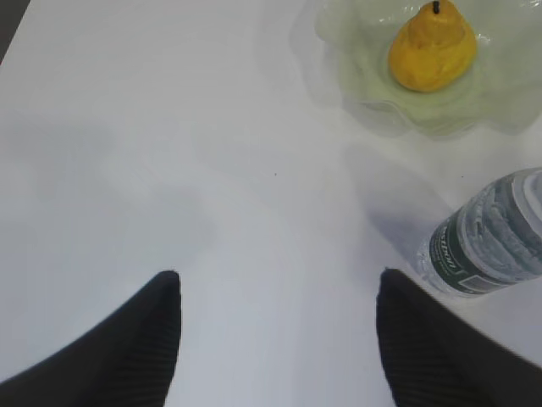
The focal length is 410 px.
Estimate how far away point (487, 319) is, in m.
0.33
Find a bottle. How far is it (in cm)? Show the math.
Pixel: (484, 250)
Endpoints: (472, 197), (501, 287)
Size in the image = sqrt((501 - 472)^2 + (287 - 197)^2) = 95 px
Physical size ≈ 6.0 cm
Depth = focal length * physical size / size in the image = 410 * 6.0 / 95 = 25.9 cm
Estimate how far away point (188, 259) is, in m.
0.35
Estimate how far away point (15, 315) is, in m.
0.34
